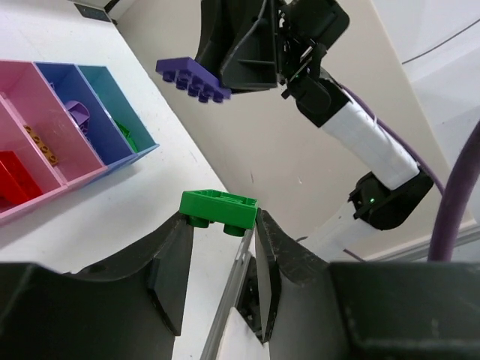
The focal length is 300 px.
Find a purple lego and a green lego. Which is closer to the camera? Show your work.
Purple lego: pixel (194, 79), depth: about 22.5 cm
Green lego: pixel (219, 206), depth: about 11.9 cm
Compare the depths: 11.9 < 22.5
Answer: green lego
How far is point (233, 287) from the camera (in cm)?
66.5
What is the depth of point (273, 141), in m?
0.888
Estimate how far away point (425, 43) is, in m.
1.150
